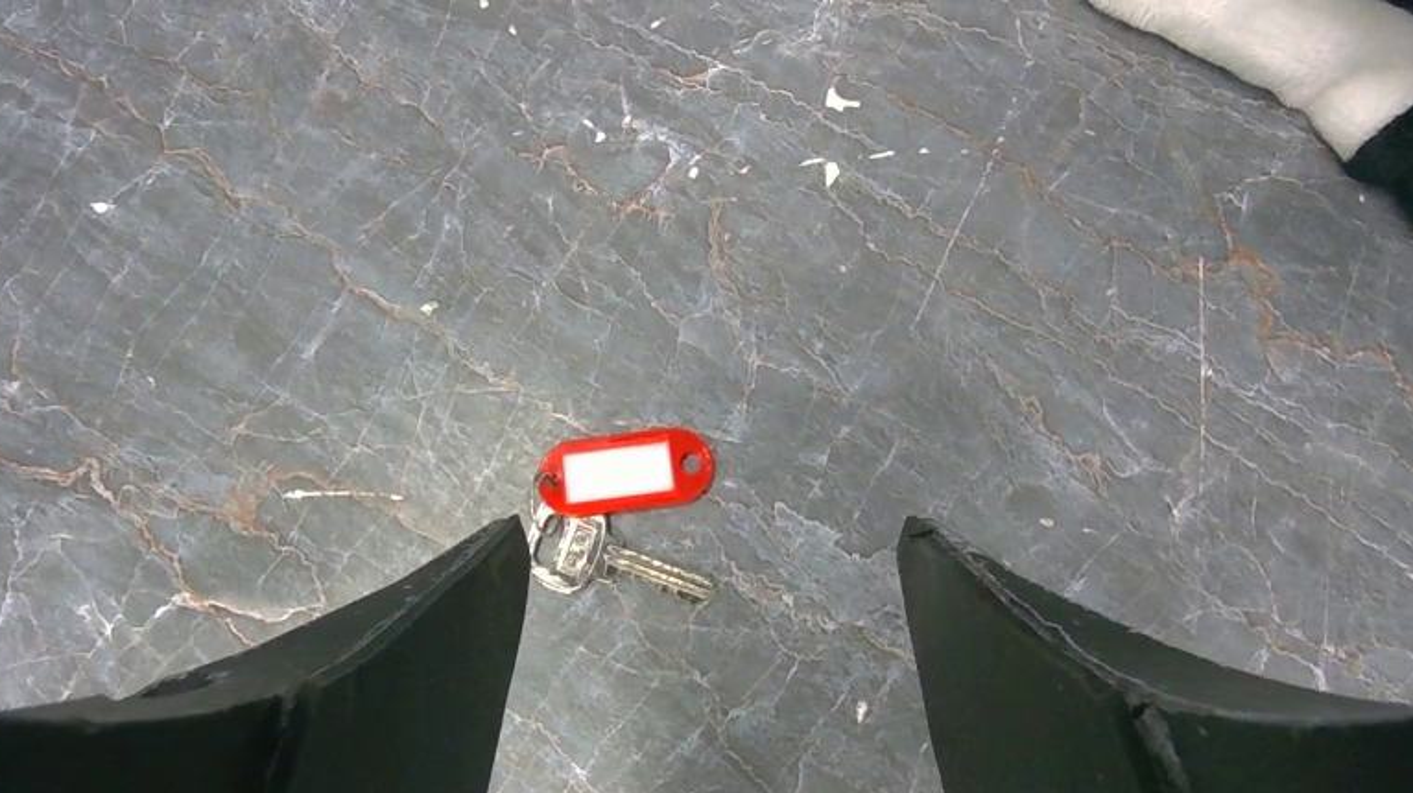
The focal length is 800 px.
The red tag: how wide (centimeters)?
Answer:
Around 2.1cm
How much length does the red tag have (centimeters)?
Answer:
Around 4.9cm
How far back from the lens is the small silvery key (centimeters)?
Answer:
Around 22.1cm
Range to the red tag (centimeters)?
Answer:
Around 22.4cm
